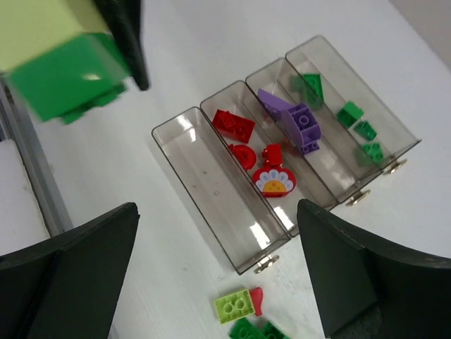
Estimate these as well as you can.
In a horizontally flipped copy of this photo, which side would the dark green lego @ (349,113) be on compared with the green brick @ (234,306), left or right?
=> left
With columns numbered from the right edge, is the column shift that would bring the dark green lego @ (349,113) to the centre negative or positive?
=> positive
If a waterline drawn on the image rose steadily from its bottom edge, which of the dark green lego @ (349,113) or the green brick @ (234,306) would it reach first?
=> the green brick
